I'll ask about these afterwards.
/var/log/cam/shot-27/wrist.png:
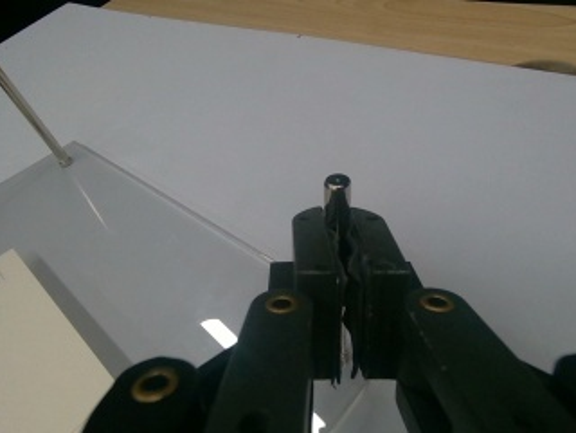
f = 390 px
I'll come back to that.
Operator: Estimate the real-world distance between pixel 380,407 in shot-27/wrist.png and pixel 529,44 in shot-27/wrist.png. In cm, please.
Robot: 23.5 centimetres
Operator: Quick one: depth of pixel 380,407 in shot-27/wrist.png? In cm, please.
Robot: 11.4 centimetres
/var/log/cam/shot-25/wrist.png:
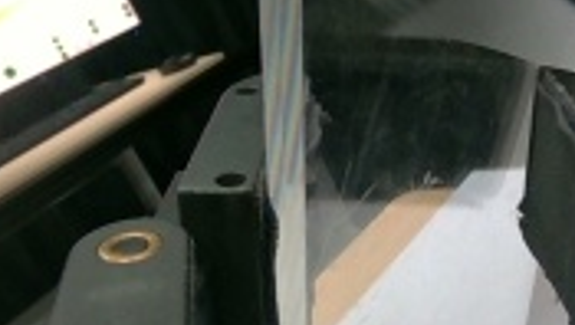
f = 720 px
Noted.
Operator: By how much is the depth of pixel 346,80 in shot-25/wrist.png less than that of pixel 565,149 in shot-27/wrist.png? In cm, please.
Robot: 7.0 centimetres
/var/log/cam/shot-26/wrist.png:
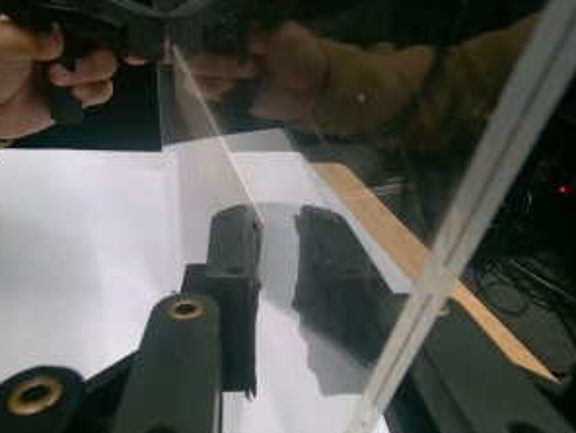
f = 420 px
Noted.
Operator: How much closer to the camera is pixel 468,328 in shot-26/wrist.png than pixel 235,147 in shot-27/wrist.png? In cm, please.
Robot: 15.0 centimetres
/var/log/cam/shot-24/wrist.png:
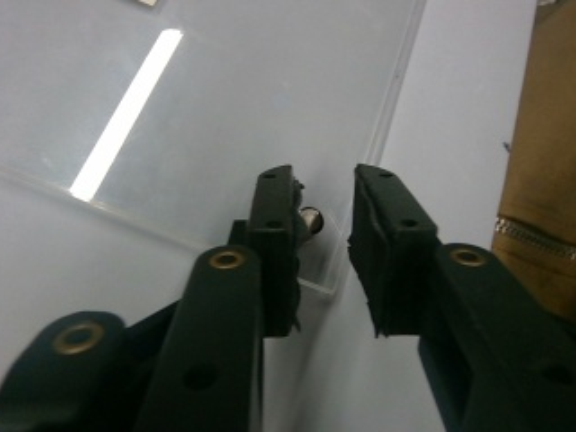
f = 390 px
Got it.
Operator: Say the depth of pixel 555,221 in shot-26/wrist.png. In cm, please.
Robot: 195.3 centimetres
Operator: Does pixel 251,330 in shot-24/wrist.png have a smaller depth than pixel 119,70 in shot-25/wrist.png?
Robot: Yes
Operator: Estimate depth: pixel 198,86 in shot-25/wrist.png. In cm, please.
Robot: 147.1 centimetres
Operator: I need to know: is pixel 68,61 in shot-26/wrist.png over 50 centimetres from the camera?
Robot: No
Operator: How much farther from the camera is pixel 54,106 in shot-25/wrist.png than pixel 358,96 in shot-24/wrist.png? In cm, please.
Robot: 175.0 centimetres
